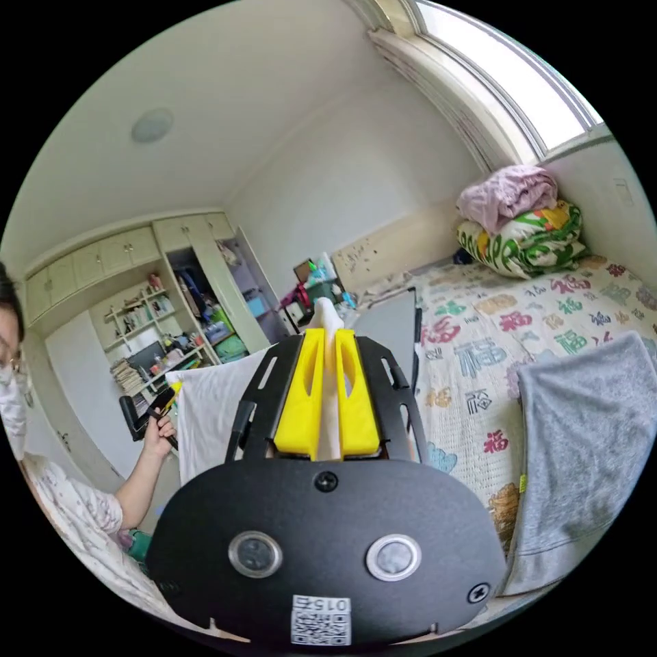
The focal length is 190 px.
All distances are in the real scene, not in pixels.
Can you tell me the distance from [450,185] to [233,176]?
3594 millimetres

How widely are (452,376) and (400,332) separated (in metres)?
0.555

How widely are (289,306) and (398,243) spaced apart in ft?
6.771

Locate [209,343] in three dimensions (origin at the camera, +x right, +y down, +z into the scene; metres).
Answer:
(-2.123, 0.145, 3.014)

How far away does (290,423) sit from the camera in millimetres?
66

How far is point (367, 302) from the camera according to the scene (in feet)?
7.879

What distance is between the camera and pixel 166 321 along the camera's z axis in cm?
294.0

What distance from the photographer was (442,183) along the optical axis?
1.875m

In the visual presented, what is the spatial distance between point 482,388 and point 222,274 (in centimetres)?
410.2

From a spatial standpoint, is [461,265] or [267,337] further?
[267,337]

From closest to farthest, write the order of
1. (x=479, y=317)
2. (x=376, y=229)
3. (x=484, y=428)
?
(x=484, y=428) → (x=479, y=317) → (x=376, y=229)

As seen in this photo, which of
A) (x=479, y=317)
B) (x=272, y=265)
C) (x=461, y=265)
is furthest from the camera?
(x=272, y=265)

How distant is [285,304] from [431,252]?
2.514 m

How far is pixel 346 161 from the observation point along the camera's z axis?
2.260 m

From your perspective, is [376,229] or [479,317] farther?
[376,229]

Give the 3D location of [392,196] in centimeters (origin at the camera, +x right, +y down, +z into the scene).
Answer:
(90.8, -199.9, 230.2)

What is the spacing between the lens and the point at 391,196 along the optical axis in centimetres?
231.1

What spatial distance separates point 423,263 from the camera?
8.234 feet

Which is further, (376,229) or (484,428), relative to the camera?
(376,229)

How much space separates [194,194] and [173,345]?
9.081 feet

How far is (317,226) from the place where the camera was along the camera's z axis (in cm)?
296.4

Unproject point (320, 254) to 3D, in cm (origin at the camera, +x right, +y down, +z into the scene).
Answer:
(-16.0, -138.9, 316.4)

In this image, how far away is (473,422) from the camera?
16.42 inches
